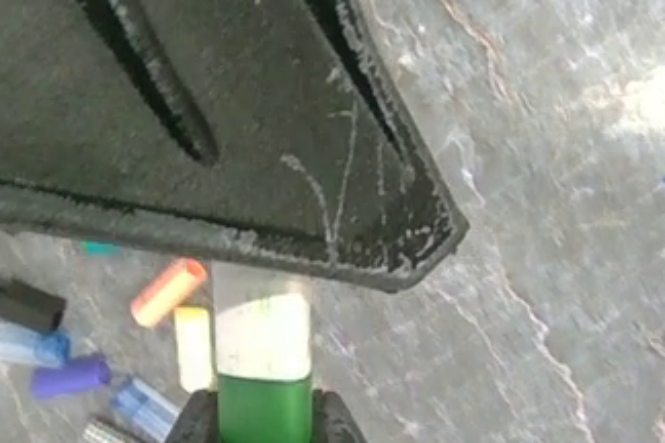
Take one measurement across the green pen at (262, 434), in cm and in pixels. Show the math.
Actual span ≈ 1.2 cm
Endpoints: (221, 436), (311, 432)
Apparent span = sqrt((311 - 221)^2 + (436 - 432)^2) = 90 px
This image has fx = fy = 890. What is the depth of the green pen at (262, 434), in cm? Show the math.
Depth = focal length * actual span / apparent span = 890 * 1.2 / 90 = 11.9 cm
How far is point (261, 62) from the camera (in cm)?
9.7
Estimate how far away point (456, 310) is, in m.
0.32
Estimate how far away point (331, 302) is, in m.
0.33
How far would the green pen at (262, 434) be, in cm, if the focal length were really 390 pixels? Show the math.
Depth = focal length * actual span / apparent span = 390 * 1.2 / 90 = 5.2 cm
